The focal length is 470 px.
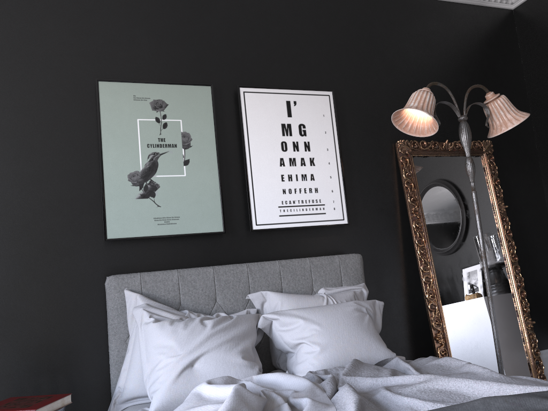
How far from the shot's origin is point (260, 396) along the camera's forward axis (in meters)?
1.78

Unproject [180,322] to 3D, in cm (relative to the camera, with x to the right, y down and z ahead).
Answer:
(-51, 59, 258)

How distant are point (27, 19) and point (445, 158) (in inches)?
130

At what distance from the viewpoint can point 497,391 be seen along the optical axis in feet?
5.72

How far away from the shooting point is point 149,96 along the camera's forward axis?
10.6 feet

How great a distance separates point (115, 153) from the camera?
311 cm

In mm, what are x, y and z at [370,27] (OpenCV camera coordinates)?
(818, -1586, 4016)

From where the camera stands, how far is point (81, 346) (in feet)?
9.55

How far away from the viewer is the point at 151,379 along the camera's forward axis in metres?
2.41

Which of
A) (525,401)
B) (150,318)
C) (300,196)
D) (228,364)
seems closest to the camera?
(525,401)

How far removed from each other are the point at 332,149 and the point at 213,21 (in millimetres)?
1302

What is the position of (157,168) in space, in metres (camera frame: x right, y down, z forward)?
(-0.78, -0.31, 3.18)

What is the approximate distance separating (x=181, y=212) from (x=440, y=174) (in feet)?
7.14

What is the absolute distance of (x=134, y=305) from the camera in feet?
9.23

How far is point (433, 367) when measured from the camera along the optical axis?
2.28 meters

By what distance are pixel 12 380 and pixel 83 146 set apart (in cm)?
147

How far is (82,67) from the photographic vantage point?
316cm

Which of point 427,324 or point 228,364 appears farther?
point 427,324

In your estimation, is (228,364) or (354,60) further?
(354,60)

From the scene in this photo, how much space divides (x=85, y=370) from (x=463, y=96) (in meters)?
3.73

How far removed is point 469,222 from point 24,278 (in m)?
3.33

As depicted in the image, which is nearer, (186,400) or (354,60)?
(186,400)

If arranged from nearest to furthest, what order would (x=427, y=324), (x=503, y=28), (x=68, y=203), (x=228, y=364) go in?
(x=228, y=364) < (x=68, y=203) < (x=427, y=324) < (x=503, y=28)
